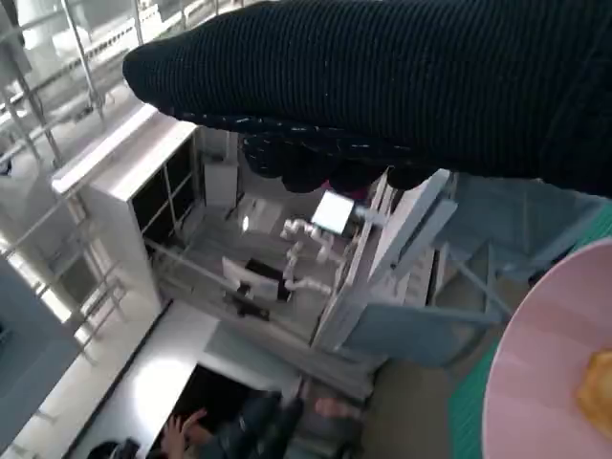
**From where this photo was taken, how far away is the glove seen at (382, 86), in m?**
0.067 m

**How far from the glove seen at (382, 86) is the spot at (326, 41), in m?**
0.013 m

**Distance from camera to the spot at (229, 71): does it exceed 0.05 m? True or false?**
True

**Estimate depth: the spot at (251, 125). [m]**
0.080 m

